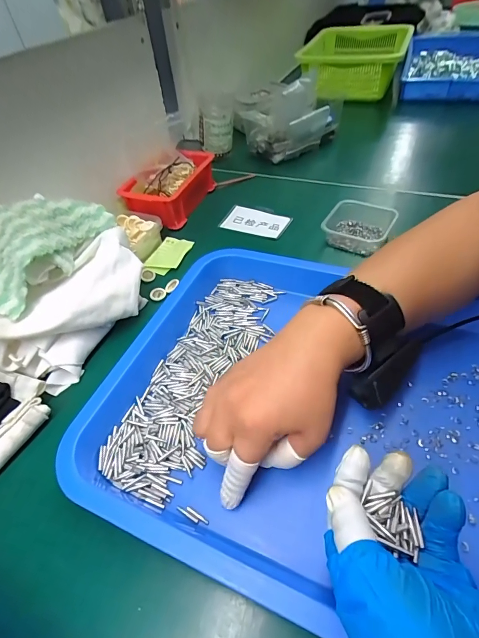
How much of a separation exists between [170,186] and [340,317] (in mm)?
389

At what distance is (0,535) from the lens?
0.885 ft

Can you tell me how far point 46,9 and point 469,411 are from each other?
166.3 cm

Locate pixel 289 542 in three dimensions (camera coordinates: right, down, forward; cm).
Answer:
(3.5, 15.5, 24.4)

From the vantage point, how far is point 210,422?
9.89 inches

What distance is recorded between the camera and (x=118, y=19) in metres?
0.46

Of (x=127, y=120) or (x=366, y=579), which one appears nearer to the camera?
(x=366, y=579)

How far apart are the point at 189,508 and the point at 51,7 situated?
1.61 metres

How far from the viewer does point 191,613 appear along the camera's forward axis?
0.23m

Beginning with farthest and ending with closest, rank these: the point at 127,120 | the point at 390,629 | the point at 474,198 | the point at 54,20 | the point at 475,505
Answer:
the point at 54,20 → the point at 127,120 → the point at 474,198 → the point at 475,505 → the point at 390,629

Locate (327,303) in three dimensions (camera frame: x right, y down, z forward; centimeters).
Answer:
(6.5, -1.1, 26.1)

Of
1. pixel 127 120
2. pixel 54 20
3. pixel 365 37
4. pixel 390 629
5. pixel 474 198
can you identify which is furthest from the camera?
pixel 54 20

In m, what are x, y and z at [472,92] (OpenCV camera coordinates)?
(0.502, -0.489, 0.760)

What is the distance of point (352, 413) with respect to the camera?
29.9 centimetres

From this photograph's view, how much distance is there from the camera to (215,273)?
42.7 centimetres

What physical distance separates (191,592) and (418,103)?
3.198 ft

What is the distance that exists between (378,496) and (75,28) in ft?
5.28

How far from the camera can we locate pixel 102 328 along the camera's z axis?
37.7 cm

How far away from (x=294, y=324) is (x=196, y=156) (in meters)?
0.42

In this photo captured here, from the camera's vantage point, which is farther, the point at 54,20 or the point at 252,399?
the point at 54,20

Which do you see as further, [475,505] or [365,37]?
[365,37]

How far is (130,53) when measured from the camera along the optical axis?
484 millimetres

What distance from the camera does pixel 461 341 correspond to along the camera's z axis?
13.28 inches
